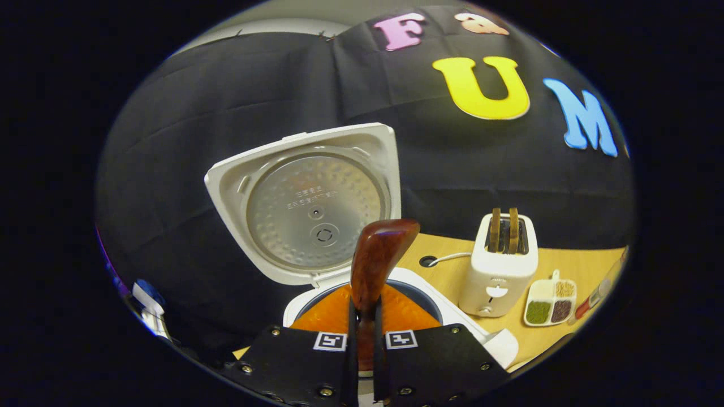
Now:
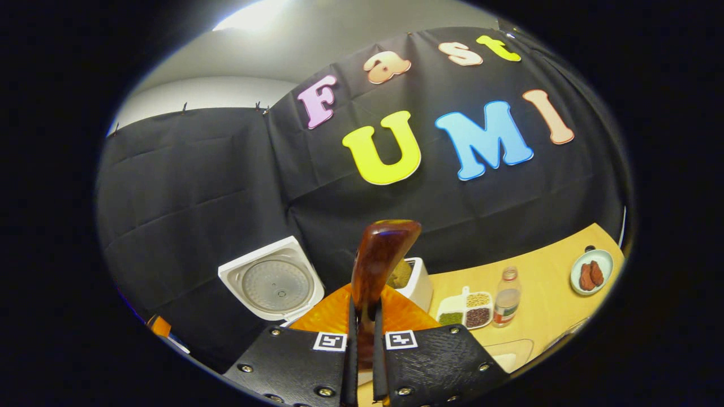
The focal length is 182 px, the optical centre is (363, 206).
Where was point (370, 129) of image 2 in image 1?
[469, 61]
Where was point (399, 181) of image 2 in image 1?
[501, 120]
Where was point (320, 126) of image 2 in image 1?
[403, 50]
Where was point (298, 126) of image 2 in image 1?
[373, 48]
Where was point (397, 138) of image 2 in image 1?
[503, 78]
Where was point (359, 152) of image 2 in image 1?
[454, 78]
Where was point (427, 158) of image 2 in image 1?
[534, 109]
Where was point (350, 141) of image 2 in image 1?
[443, 65]
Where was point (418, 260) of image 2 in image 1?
[526, 219]
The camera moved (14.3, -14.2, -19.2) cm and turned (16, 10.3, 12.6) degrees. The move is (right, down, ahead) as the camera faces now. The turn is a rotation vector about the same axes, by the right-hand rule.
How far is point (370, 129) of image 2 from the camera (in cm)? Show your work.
In image 1: (469, 61)
Lens distortion: too large to triangulate
Estimated depth ≈ 73.0 cm
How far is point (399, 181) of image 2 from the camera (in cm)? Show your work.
In image 1: (501, 120)
Lens distortion: too large to triangulate
Estimated depth ≈ 72.8 cm
